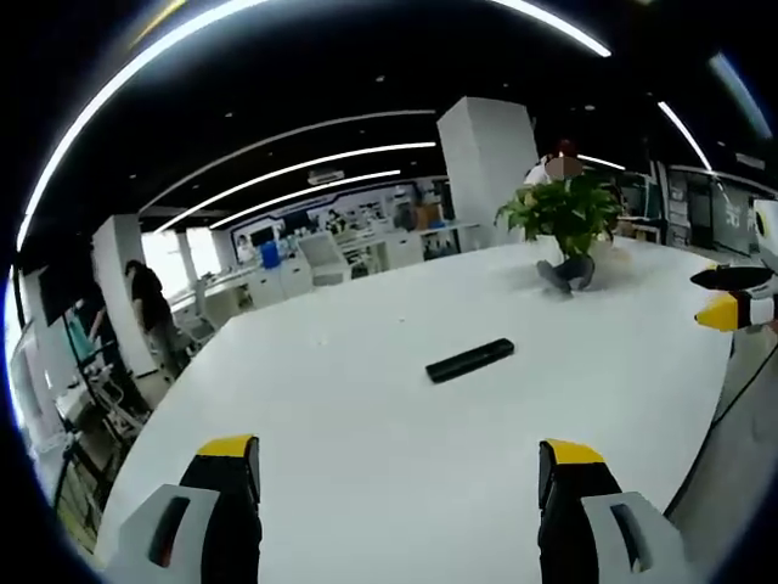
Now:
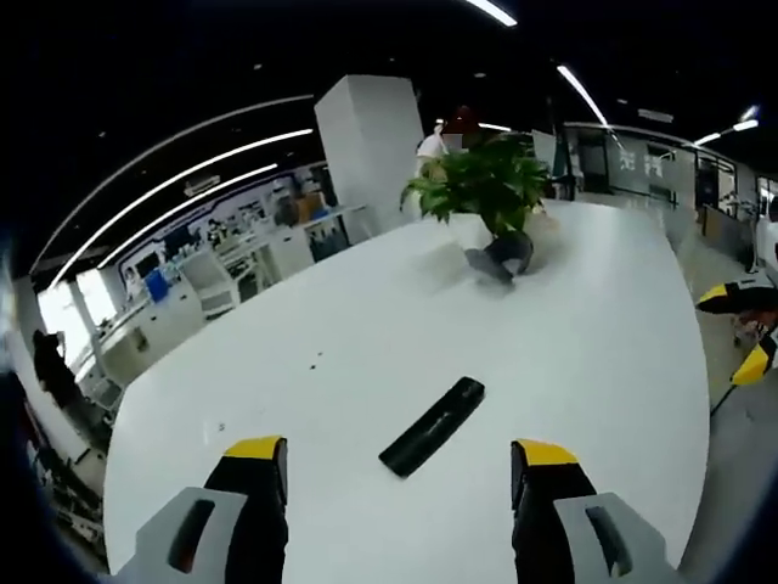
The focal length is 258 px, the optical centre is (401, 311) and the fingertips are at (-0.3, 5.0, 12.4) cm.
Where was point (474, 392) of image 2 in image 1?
[507, 348]
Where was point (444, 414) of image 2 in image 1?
[482, 354]
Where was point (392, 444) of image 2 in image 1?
[439, 363]
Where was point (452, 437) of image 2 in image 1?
[484, 367]
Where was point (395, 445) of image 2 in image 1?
[441, 363]
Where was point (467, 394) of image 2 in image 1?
[502, 348]
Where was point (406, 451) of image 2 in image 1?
[447, 368]
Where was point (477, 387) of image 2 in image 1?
[510, 346]
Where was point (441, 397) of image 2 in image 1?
[484, 345]
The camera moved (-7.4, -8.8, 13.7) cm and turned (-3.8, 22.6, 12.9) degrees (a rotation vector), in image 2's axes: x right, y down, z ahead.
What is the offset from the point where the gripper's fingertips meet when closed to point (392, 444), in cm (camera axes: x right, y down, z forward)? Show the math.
Match in image 1: (439, 363)
Lens distortion: too large to triangulate
Estimated depth ≈ 25.8 cm
Right of the camera ≈ -1.1 cm
Down from the camera ≈ 14.7 cm
Offset = (right, down, depth) − fingertips = (-1.1, 14.7, 25.8) − (-0.3, 5.0, 12.4) = (-0.8, 9.7, 13.4) cm
Would the fingertips close on that exact spot? no
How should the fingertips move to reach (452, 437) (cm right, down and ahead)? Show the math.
Match in image 1: (484, 367)
Lens distortion: too large to triangulate
Estimated depth ≈ 26.0 cm
Right of the camera ≈ 5.7 cm
Down from the camera ≈ 14.1 cm
Offset = (right, down, depth) − fingertips = (5.7, 14.1, 26.0) − (-0.3, 5.0, 12.4) = (6.0, 9.1, 13.6) cm
Would the fingertips close on that exact spot? no
